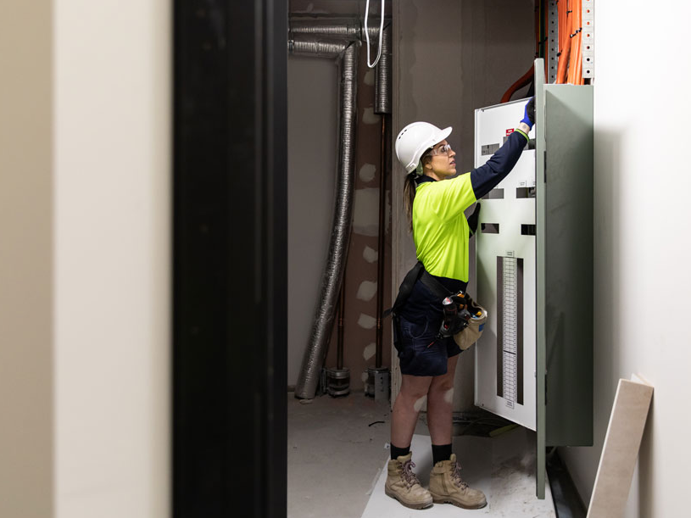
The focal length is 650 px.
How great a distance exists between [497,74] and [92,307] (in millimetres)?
3797

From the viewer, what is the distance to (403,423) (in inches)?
111

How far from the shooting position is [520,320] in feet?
9.14

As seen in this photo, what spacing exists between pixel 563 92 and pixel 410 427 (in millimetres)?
1528

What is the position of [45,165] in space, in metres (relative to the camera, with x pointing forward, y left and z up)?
(0.42, 0.20, 0.06)

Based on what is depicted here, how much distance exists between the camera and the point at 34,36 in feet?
1.37

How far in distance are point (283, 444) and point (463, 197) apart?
215 centimetres

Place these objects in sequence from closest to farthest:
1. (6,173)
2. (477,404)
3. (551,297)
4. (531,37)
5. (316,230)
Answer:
(6,173)
(551,297)
(477,404)
(531,37)
(316,230)

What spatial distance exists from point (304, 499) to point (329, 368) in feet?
5.74

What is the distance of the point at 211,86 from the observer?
580 millimetres

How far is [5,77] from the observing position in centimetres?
42

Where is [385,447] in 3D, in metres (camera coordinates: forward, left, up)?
(3.50, -0.22, -1.02)

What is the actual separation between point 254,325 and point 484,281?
256 centimetres

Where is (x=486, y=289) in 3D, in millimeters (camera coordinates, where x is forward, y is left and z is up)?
(3027, -659, -143)

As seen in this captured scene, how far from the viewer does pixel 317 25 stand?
4338 millimetres

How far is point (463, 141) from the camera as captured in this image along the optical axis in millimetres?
3912

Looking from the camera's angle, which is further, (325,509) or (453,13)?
(453,13)

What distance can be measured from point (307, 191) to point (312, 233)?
0.30 metres

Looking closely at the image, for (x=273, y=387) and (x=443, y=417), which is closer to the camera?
(x=273, y=387)

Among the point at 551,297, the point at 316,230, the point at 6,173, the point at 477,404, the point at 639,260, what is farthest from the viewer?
the point at 316,230

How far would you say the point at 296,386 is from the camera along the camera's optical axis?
178 inches

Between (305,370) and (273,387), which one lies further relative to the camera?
(305,370)

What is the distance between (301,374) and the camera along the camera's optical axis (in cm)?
445
